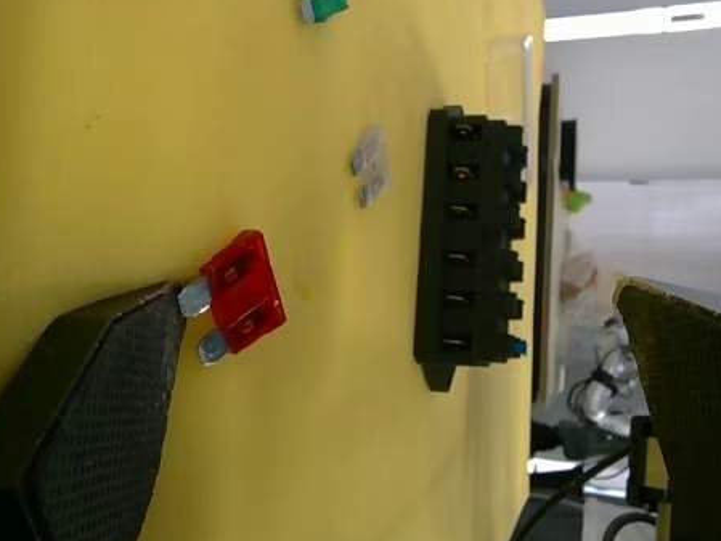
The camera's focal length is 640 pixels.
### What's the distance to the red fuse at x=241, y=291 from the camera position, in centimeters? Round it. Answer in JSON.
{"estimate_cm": 10}

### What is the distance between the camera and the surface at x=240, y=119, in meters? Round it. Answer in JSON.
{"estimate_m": 0.11}

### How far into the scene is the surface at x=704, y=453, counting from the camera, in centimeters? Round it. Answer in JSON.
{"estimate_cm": 8}

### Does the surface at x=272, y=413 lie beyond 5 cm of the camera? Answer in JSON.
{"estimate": true}

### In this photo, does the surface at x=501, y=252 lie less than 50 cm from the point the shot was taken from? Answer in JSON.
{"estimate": true}

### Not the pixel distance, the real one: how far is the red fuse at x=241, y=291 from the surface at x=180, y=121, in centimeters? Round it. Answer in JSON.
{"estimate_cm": 3}

